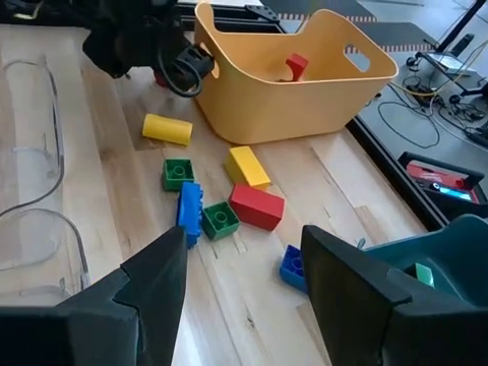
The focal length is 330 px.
Before approaching the blue block @ (291, 269), the arm must first move 3 inches right and 6 inches down.
The distance from the fingertips to the green block @ (221, 223) is 9 inches.
Projected onto the approach axis, the distance from the fingertips to the blue block @ (291, 269) comes to 7 inches.
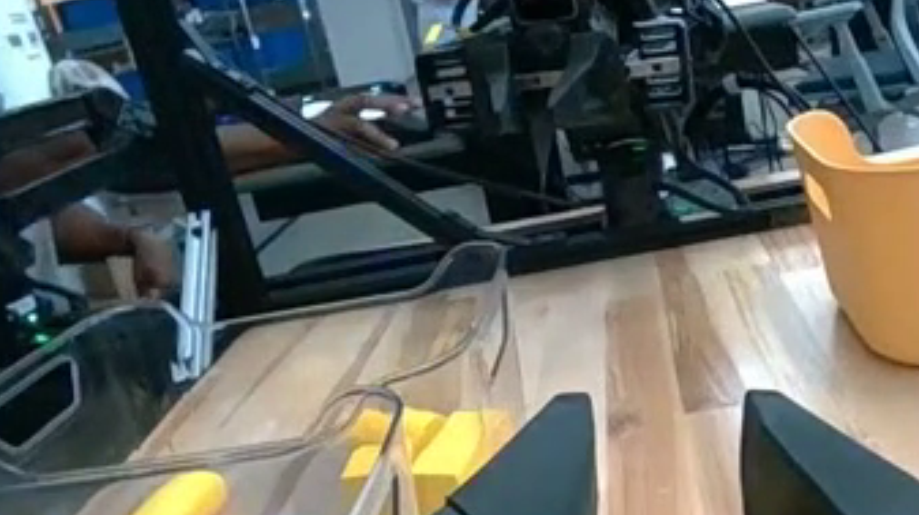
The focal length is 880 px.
Before approaching the yellow block @ (186, 505), the arm must first move 8 inches left and 8 inches down.
Projected onto the approach axis, the distance from the fingertips to the yellow block @ (186, 505) comes to 11 inches.
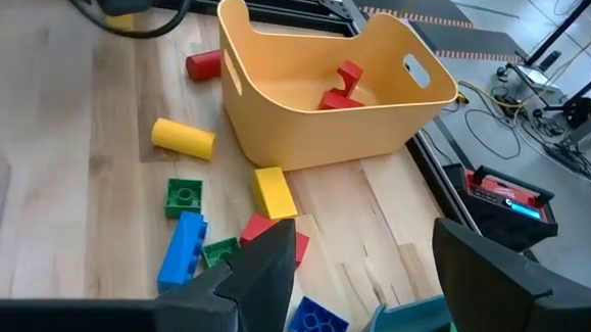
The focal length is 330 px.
Before approaching the blue rectangular plastic brick @ (176, 272), the arm must first move 5 inches left and 4 inches down.
Projected onto the approach axis, the distance from the fingertips to the blue rectangular plastic brick @ (176, 272) comes to 5 inches.
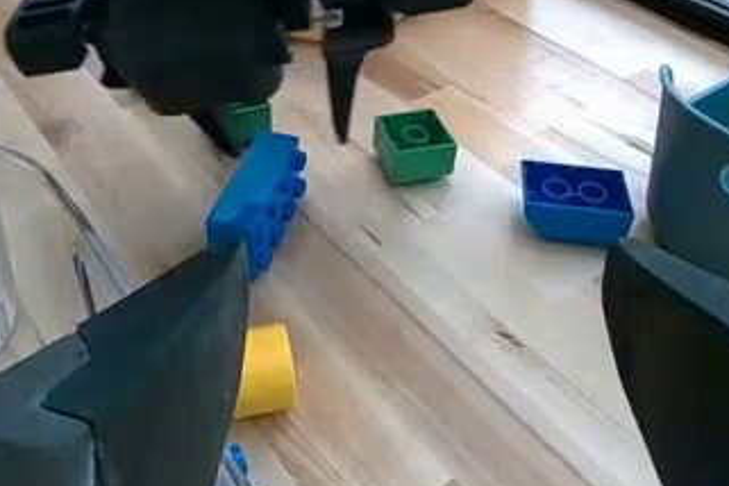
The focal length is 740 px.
Projected onto the approach axis, the distance from the fingertips to the blue block @ (575, 196) comes to 8 inches.
